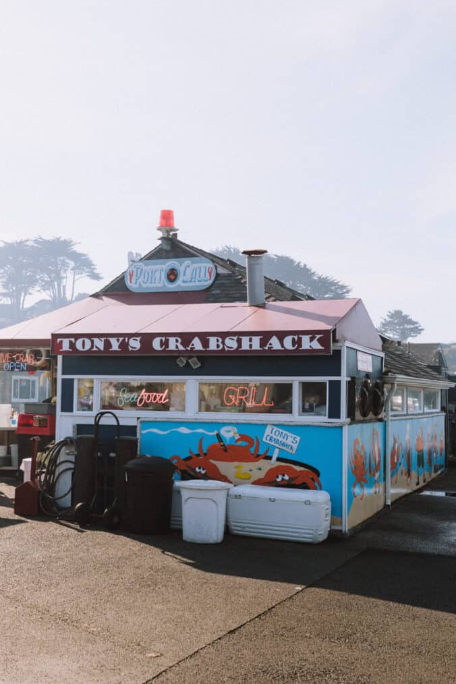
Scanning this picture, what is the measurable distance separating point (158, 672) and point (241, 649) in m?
0.75

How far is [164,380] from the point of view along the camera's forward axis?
1164 cm

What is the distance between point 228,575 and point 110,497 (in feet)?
11.5

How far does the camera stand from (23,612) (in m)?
6.50

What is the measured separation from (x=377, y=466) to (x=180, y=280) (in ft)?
19.9

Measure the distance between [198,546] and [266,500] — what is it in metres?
1.11

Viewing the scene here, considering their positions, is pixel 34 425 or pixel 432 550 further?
pixel 34 425

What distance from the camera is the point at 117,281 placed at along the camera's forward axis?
863 inches

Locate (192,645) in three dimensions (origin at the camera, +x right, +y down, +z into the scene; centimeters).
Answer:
(-26, 222, 581)

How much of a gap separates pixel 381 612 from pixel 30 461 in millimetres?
6970

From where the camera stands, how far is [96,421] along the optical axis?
11017mm

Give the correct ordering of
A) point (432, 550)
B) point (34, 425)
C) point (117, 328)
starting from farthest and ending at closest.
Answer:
1. point (34, 425)
2. point (117, 328)
3. point (432, 550)

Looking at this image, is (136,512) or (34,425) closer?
(136,512)

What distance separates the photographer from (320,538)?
10.1 metres

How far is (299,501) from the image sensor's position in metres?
10.1

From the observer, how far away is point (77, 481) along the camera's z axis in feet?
36.8

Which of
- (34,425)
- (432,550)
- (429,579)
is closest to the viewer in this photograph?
(429,579)

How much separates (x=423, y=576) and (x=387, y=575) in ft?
1.23

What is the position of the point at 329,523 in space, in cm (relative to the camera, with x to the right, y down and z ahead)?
(131, 236, 1036)

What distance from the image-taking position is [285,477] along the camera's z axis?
1081 cm

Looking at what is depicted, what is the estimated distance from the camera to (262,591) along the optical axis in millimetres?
7509

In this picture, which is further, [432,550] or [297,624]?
[432,550]

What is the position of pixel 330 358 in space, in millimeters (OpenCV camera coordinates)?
(1387, 225, 10737)
